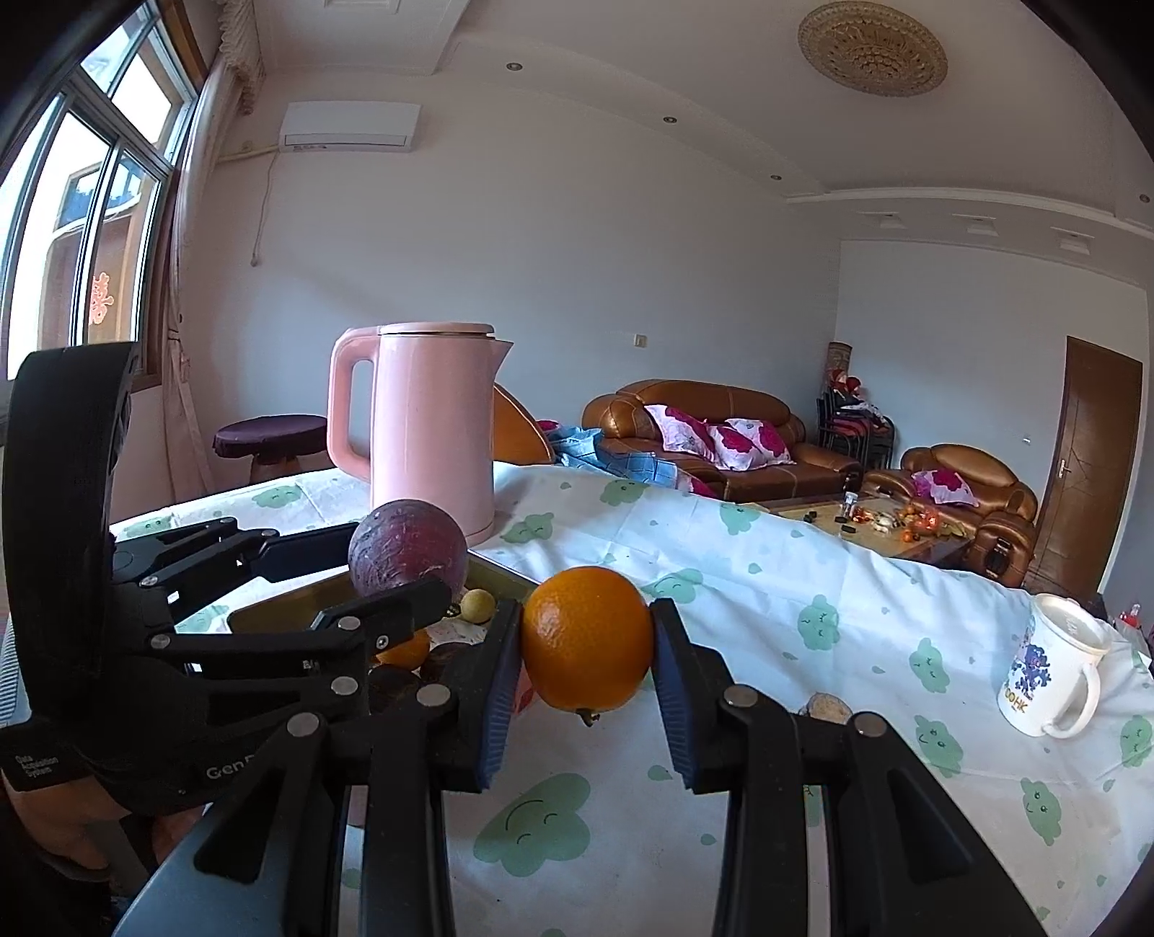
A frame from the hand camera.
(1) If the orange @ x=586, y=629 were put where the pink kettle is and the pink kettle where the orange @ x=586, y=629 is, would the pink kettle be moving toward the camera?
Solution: Yes
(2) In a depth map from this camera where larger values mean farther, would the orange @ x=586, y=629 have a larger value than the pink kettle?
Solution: No
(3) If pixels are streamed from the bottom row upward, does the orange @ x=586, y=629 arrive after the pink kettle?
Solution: No
